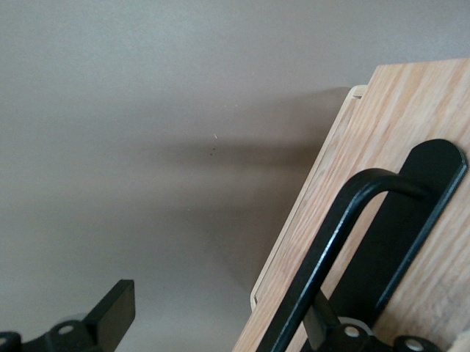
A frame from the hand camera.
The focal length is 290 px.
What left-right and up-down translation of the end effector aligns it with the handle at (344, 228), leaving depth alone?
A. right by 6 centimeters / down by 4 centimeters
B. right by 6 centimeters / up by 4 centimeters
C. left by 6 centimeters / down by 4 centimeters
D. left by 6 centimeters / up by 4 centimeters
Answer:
B
